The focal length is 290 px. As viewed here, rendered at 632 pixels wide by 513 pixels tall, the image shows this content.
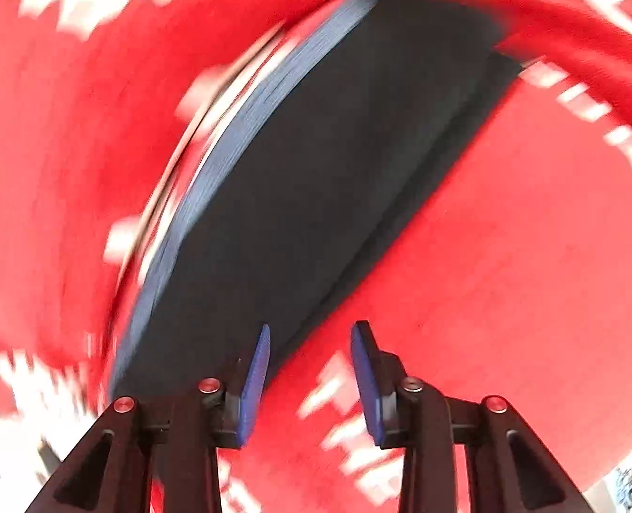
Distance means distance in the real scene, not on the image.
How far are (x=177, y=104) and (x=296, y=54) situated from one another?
0.136m

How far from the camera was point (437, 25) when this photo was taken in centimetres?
12.6

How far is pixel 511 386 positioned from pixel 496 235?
0.074m

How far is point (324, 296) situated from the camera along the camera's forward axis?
164mm

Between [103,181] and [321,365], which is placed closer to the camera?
[321,365]

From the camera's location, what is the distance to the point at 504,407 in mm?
63

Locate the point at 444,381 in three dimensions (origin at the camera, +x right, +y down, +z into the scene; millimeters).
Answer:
(64, 62, 124)

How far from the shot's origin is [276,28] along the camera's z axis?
0.723 ft

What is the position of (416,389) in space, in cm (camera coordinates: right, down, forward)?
(2.9, 3.8, 7.4)

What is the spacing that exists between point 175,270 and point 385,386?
22.1 cm

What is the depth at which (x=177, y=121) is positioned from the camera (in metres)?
0.250

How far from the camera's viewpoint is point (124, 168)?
24.7cm

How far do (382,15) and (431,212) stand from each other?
0.140 metres

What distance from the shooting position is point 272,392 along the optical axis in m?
0.180

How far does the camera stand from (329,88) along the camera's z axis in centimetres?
16.3

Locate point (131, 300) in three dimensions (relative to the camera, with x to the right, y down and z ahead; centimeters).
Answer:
(-26.5, 6.3, 35.5)

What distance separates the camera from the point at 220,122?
259 mm

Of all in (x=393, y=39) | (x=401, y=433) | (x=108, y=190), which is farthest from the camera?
(x=108, y=190)

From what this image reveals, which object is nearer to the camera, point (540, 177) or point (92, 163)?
point (540, 177)

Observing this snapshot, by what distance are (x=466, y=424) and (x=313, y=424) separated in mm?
120

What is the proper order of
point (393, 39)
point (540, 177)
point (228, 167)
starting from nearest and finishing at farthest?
point (540, 177)
point (393, 39)
point (228, 167)

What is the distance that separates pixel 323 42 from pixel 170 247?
0.708ft
